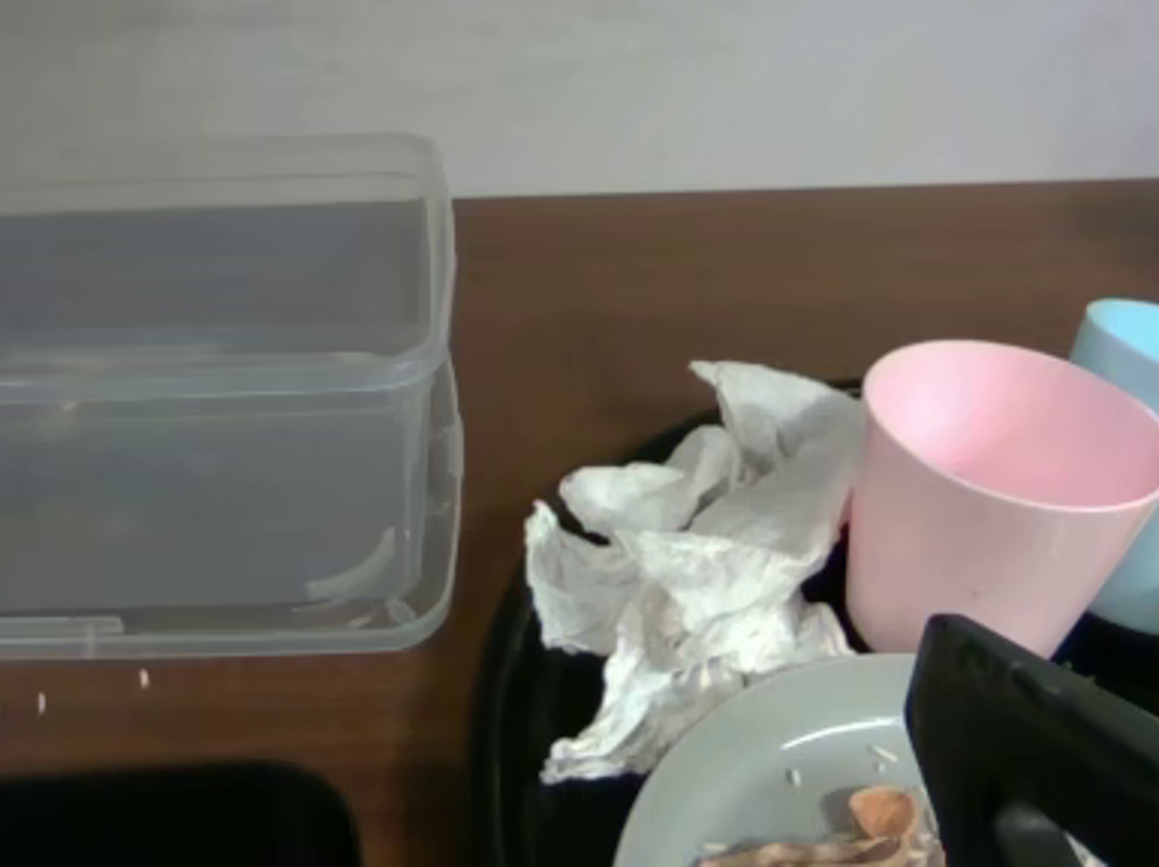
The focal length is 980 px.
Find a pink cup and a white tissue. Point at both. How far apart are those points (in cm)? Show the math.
Pink cup: pixel (1022, 462), depth ≈ 29.8 cm
White tissue: pixel (672, 597), depth ≈ 28.5 cm
Gap across the image ≈ 11.7 cm
Depth gap = 29.8 − 28.5 = 1.3 cm
Distance = √(gap across the image² + depth gap²) = √(11.7² + 1.3²) = 11.8 cm
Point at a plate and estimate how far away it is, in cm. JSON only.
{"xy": [814, 727], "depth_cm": 26.8}
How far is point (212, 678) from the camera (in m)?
0.306
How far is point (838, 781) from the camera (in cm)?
26.0
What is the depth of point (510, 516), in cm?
36.8
